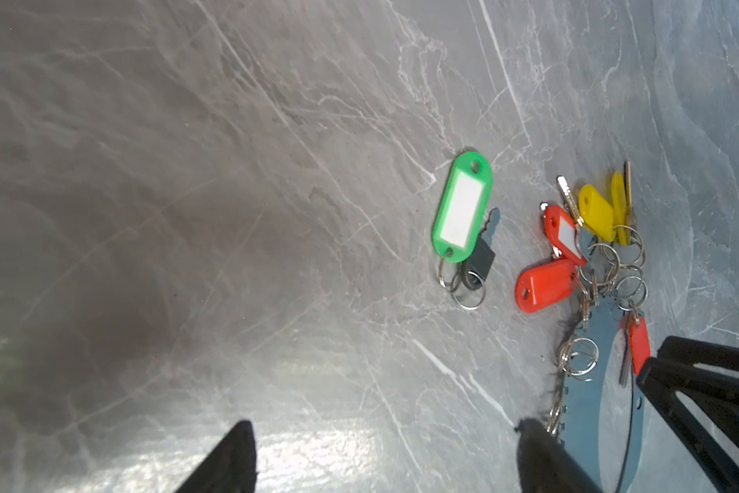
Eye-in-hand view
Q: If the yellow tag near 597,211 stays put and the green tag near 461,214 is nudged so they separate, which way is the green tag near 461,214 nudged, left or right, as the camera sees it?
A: left
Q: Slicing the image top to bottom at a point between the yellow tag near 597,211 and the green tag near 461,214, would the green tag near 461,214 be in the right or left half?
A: left
